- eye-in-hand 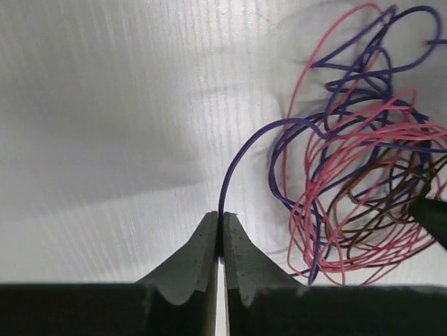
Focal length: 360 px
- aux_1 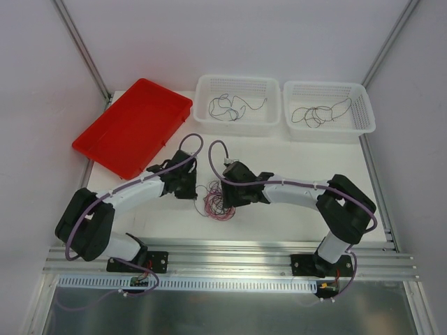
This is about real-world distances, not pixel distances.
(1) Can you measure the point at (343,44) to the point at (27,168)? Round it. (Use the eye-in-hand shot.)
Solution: 14 cm
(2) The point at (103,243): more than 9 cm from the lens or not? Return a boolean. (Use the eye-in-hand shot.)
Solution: true
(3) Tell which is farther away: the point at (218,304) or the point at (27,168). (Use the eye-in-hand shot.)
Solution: the point at (218,304)
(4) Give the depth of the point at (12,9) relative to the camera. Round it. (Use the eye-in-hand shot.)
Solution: 12 cm
